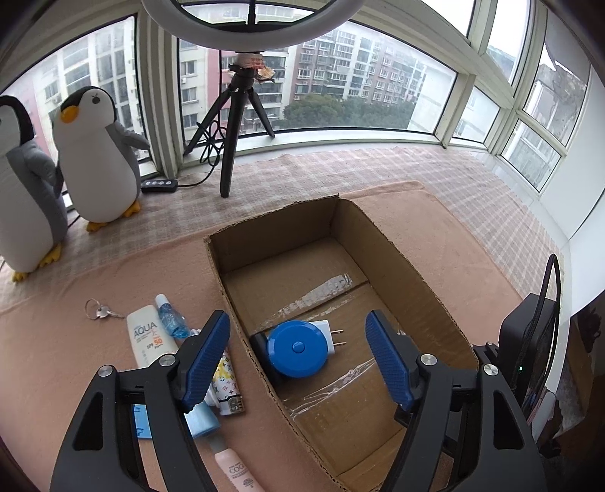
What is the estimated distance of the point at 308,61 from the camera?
1.156ft

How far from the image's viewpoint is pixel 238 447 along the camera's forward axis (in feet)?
0.47

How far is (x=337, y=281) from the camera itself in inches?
10.14

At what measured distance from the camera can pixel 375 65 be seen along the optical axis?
1.335ft

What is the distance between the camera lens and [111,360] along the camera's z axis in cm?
16.4

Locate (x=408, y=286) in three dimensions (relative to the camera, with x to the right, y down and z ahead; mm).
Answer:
(114, 36, 218)

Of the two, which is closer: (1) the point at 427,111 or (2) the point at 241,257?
(2) the point at 241,257

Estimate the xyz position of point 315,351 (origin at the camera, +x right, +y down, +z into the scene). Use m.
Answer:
(0.014, 0.080, 0.173)

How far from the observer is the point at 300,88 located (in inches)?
15.65

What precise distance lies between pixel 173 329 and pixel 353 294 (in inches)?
7.51

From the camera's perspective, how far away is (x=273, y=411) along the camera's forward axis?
17.0 centimetres

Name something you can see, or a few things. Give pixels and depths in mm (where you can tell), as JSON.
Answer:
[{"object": "black tripod", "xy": [235, 125], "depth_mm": 286}, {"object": "ring light", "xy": [249, 36]}, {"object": "blue round case", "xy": [297, 349], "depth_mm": 172}]

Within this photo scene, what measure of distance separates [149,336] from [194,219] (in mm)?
177

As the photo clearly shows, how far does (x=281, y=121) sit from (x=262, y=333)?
425 mm

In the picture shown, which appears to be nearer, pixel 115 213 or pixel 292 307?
pixel 292 307

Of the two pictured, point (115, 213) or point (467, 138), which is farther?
point (467, 138)

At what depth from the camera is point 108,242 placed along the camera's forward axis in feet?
0.83

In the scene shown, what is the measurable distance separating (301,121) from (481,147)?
1163 millimetres
